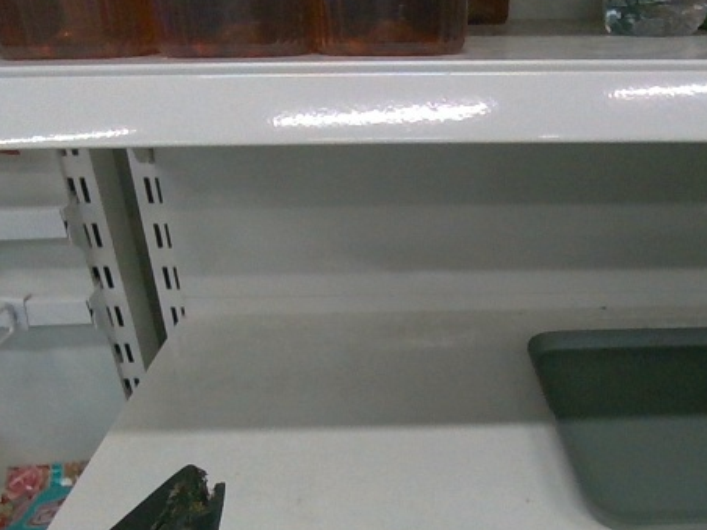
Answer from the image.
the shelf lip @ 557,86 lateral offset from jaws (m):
0.048 to the right
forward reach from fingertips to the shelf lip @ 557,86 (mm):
185
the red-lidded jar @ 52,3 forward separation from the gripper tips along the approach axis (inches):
9.1
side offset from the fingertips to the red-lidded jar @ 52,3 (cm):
16.3 to the left
